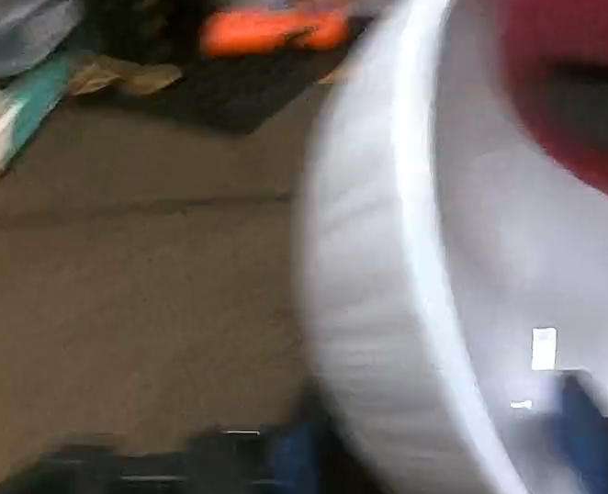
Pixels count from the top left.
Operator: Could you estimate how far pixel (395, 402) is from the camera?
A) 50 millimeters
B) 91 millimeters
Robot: B
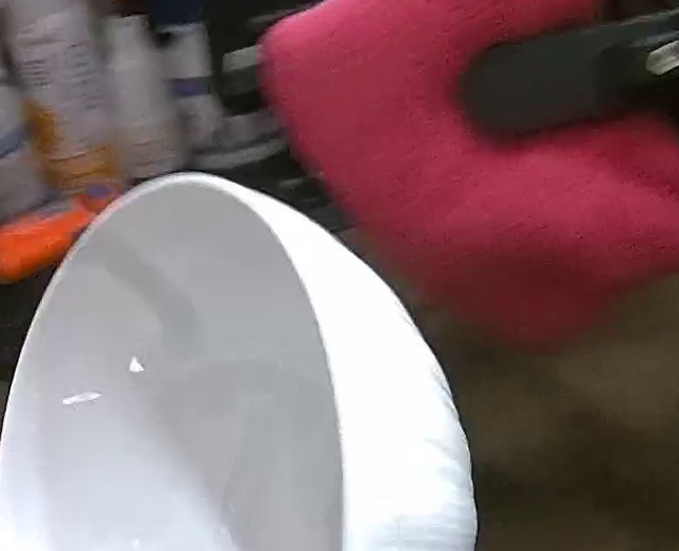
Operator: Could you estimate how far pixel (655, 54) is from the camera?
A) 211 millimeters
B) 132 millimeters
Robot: B
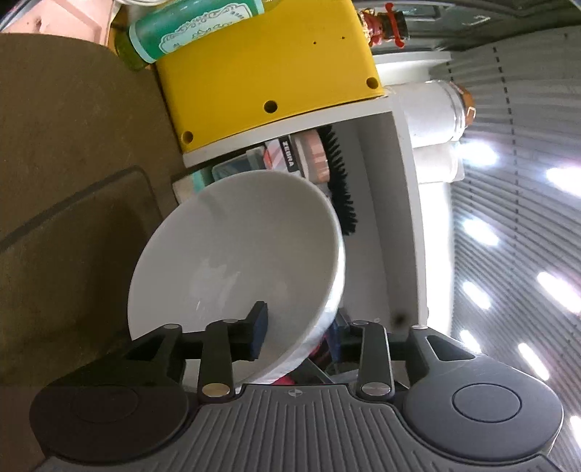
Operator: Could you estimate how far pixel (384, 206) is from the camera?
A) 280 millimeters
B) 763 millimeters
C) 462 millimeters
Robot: C
